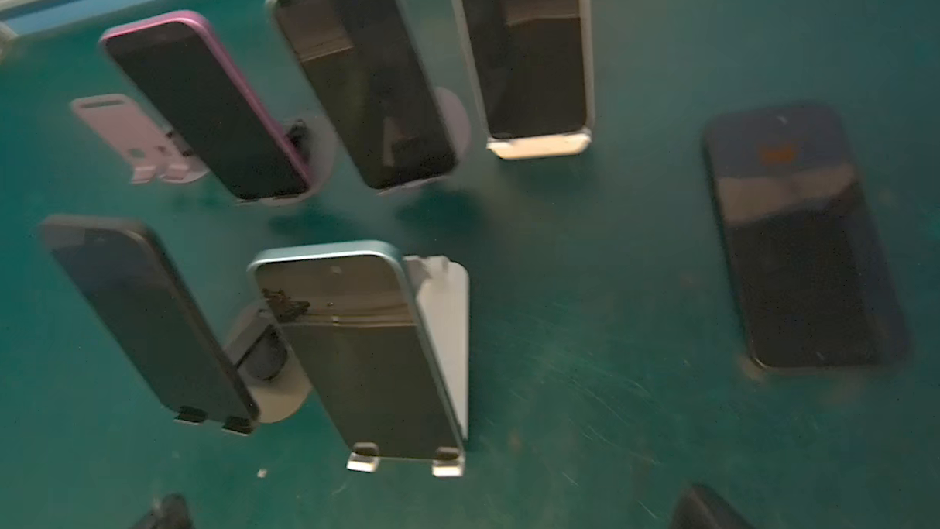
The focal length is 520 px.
To tow the black phone at (814, 286) over to the dark phone at (107, 250), which way should the robot drag it, left or right? left
If the arm was aimed at the dark phone at (107, 250) but stopped at the black phone at (814, 286), on which side of its target did it miss, right or left? right
